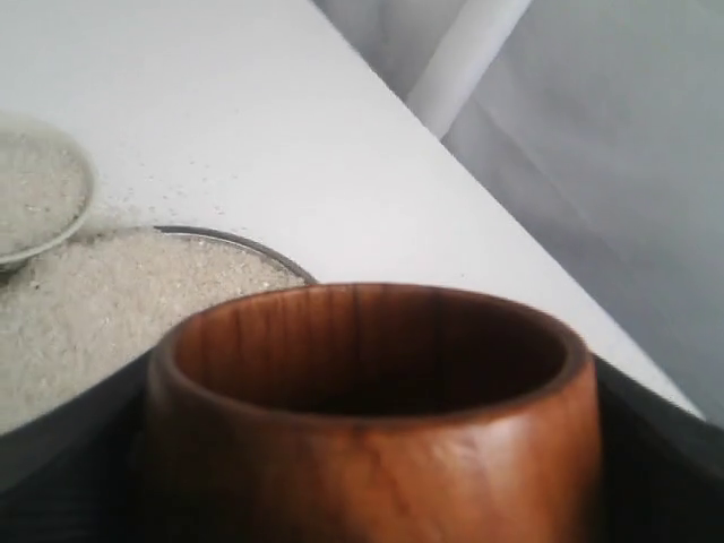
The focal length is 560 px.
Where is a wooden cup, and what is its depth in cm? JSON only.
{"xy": [373, 454], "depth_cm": 6.4}
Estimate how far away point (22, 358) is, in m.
0.305
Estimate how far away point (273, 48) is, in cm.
62.4
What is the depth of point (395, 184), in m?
0.554
